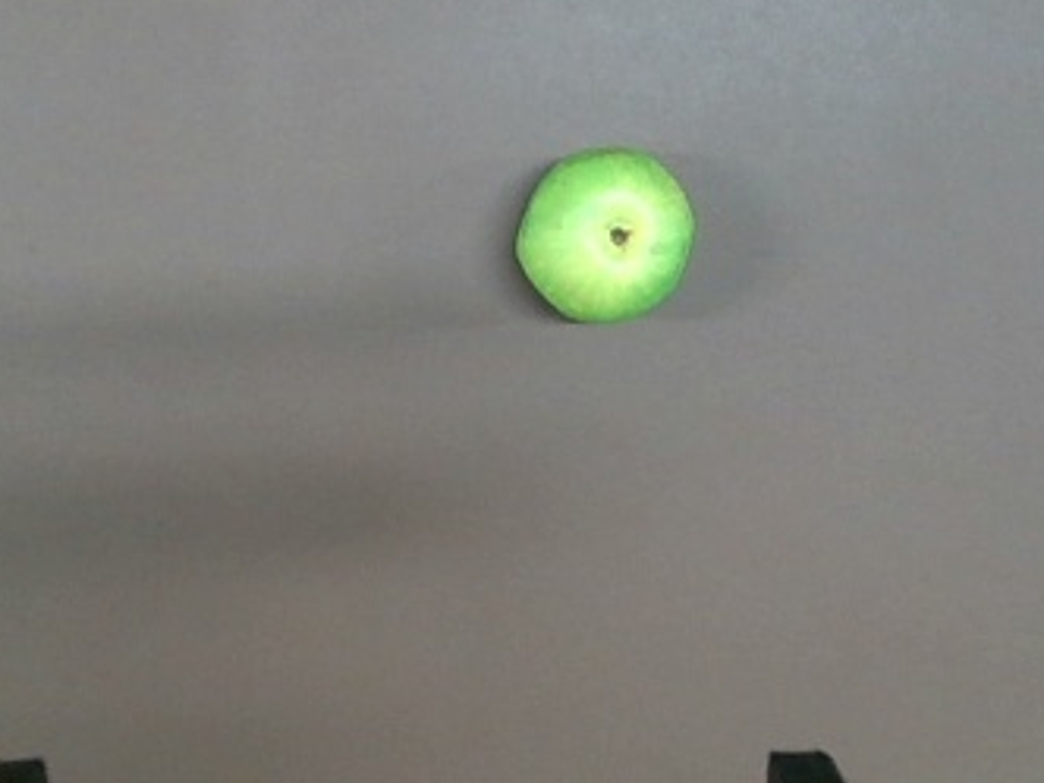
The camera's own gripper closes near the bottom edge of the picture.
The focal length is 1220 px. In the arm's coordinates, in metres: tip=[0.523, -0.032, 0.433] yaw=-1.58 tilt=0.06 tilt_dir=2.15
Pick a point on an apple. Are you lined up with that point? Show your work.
Apple: pixel (605, 234)
Spot straight below the gripper: (508, 322)
Offset right in the image ≈ 0.045 m
Offset up in the image ≈ 0.046 m
Image right, in the arm's axes = (cos(yaw), sin(yaw)) = (cos(-1.58), sin(-1.58)) = (-0.009, -1.000)
Image up, in the arm's axes = (-sin(yaw), cos(yaw)) = (1.000, -0.009)
Move = offset right * image right + offset up * image up = 0.045 * (-0.009, -1.000) + 0.046 * (1.000, -0.009) = (0.046, -0.045) m
Target = tip + move = (0.523, -0.032) + (0.046, -0.045) = (0.569, -0.077) m
Length of the move = sqrt(0.046^2 + (-0.045)^2) = 0.064 m
Lined up (within 0.02 m)? 0.064 >= 0.02, so no
